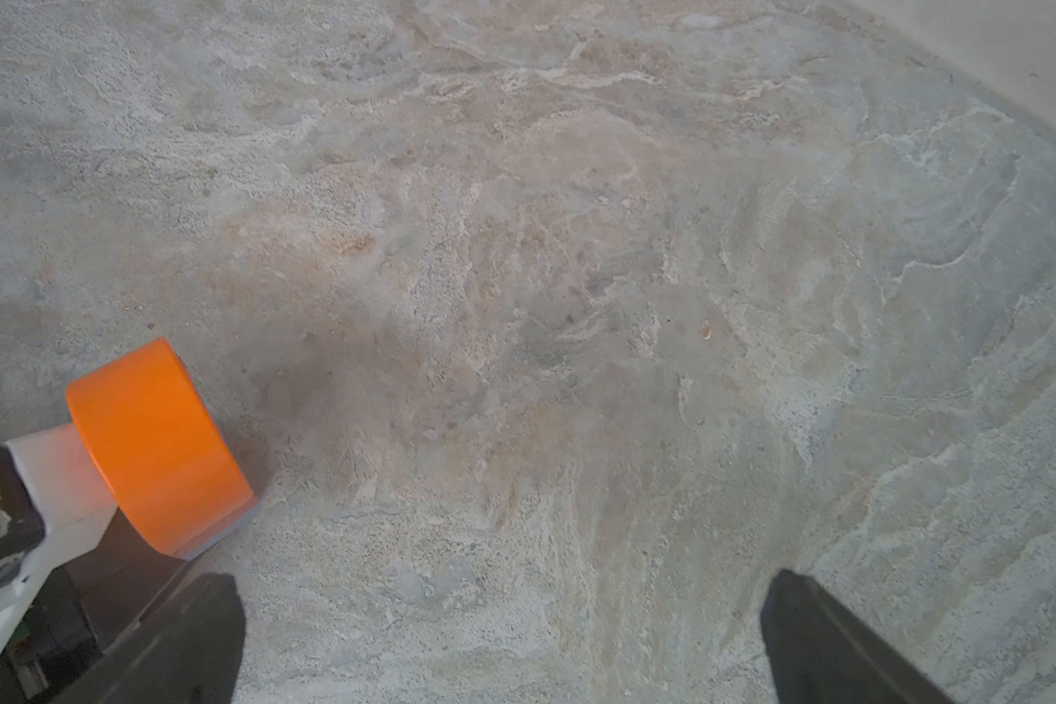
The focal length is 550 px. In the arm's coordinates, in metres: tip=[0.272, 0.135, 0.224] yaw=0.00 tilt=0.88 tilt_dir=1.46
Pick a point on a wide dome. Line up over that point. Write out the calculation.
Wide dome: pixel (162, 442)
Going straight down, the gripper lands at: (450, 561)
Error right in the image ~ -0.107 m
Error up in the image ~ 0.038 m
Image right, in the arm's axes = (cos(yaw), sin(yaw)) = (cos(0.00), sin(0.00)) = (1.000, 0.000)
Image up, in the arm's axes = (-sin(yaw), cos(yaw)) = (0.000, 1.000)
Move = error right * image right + error up * image up = -0.107 * (1.000, 0.000) + 0.038 * (0.000, 1.000) = (-0.107, 0.038) m
New position = tip + move = (0.272, 0.135) + (-0.107, 0.038) = (0.165, 0.173) m
Distance to move = sqrt((-0.107)**2 + 0.038**2) = 0.114 m
Lined up already (within 0.02 m)? 0.114 >= 0.02, so no
